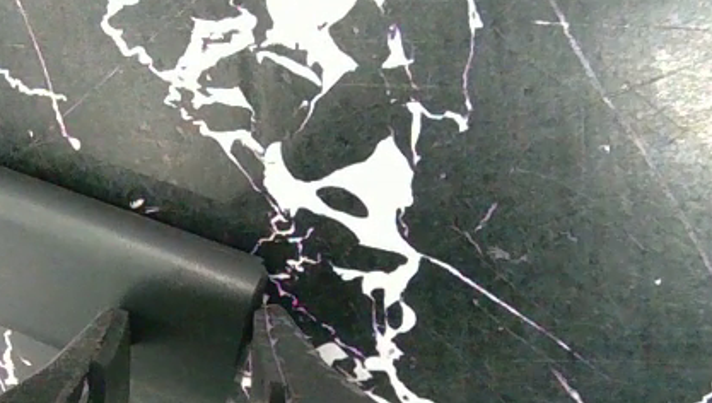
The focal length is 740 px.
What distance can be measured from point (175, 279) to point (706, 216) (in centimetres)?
9.1

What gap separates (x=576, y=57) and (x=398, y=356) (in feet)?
0.213

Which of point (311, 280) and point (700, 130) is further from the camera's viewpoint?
point (311, 280)

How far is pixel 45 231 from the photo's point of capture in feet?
0.459

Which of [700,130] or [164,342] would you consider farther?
[164,342]

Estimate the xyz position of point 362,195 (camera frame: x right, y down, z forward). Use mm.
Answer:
(1, -1, 138)

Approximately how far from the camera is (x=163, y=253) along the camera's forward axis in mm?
139

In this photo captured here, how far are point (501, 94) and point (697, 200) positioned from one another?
3.5 centimetres

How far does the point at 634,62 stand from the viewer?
0.395ft

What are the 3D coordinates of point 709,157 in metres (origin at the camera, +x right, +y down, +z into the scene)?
(0.053, -0.006, 0.124)

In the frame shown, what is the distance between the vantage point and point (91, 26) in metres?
0.134

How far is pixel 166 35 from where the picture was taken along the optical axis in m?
0.132

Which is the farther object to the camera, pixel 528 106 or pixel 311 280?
pixel 311 280

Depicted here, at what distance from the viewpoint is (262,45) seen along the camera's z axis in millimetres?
130

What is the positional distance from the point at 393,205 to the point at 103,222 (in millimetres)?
56

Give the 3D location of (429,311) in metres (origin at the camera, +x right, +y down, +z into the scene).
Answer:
(0.013, 0.021, 0.145)

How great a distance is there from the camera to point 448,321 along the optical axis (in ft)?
0.475

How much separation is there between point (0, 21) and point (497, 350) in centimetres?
11.5

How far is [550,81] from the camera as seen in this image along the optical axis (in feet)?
0.406

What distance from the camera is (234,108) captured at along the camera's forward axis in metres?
0.136
